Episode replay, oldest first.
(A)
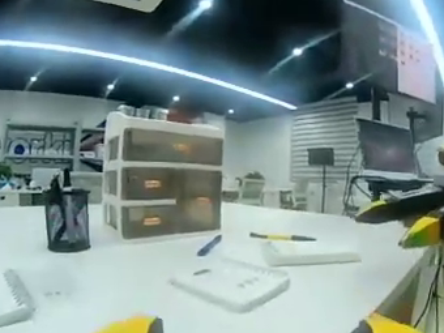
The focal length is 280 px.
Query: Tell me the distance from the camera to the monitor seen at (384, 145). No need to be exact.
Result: 39 inches
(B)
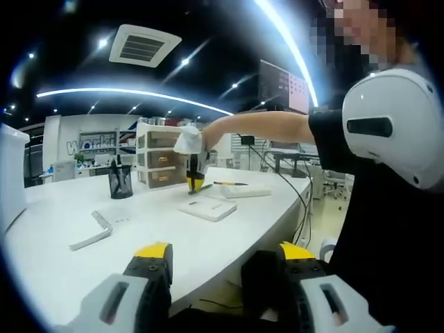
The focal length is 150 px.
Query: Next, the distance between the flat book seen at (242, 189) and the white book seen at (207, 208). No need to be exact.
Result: 7 inches
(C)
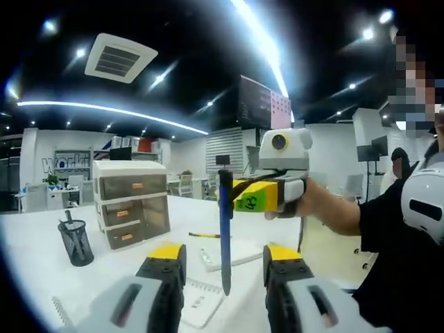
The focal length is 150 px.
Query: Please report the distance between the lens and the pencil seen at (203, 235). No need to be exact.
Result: 17 inches
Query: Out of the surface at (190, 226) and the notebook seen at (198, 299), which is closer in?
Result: The notebook seen at (198, 299)
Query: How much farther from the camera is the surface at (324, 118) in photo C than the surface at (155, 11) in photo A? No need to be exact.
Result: 39 inches
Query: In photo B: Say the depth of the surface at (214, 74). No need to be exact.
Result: 111 inches
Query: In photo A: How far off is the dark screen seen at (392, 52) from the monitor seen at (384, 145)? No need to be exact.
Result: 16 inches
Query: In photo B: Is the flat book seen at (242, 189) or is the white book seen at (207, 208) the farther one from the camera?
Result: The flat book
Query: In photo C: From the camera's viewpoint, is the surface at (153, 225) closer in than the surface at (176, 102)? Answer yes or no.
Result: Yes
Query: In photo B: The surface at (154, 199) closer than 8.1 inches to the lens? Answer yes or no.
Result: No
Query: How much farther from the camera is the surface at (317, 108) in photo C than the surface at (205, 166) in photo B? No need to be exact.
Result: 112 inches
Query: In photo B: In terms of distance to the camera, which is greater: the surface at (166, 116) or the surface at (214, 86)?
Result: The surface at (166, 116)
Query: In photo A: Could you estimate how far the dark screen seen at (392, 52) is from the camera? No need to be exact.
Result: 36 inches
